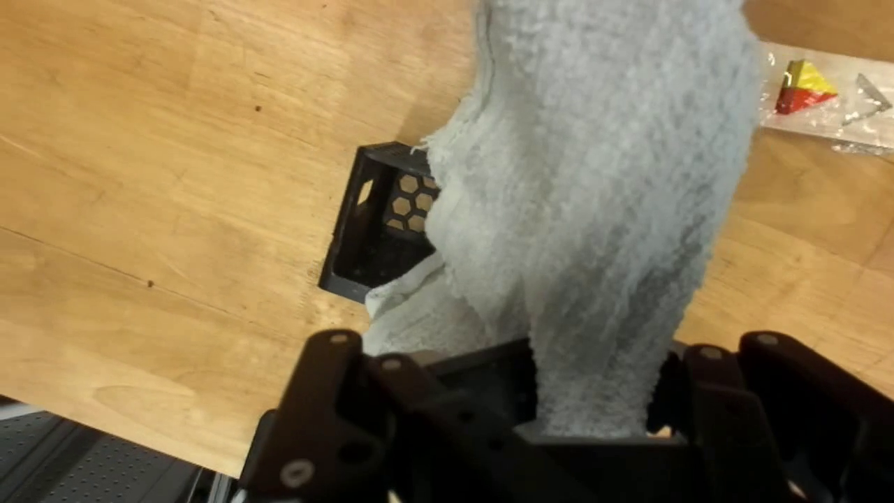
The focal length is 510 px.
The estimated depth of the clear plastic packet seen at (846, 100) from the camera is 351 millimeters.
